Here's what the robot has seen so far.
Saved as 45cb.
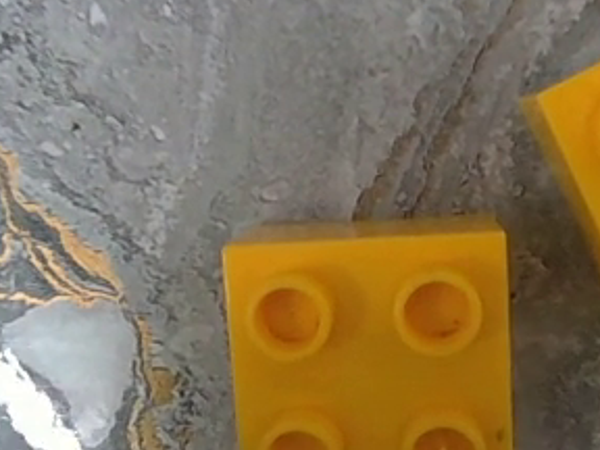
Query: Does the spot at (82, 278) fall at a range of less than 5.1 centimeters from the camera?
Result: no
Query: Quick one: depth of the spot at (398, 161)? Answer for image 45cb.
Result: 10.7 centimeters
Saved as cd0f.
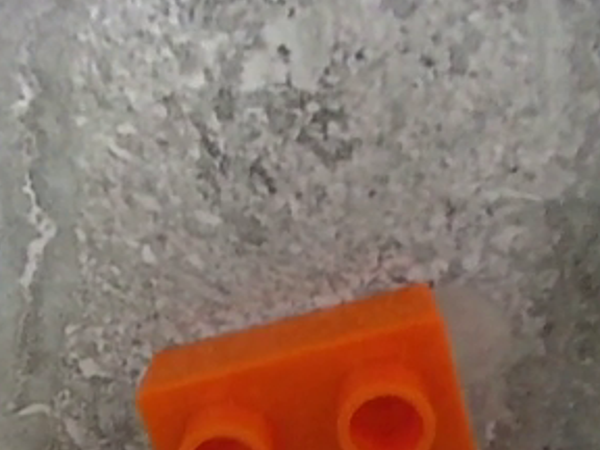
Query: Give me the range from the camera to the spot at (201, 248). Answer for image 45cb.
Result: 11.2 centimeters
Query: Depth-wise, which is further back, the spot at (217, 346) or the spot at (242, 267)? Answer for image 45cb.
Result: the spot at (217, 346)
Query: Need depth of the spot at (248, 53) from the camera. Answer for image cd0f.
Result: 8.1 centimeters
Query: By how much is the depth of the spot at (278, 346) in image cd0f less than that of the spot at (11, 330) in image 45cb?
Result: 3.5 centimeters
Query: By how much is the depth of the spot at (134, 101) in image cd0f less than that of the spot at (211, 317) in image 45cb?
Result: 3.1 centimeters
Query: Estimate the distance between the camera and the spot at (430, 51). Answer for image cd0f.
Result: 8.0 centimeters
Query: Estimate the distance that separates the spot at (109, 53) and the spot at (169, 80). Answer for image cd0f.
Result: 0.6 centimeters
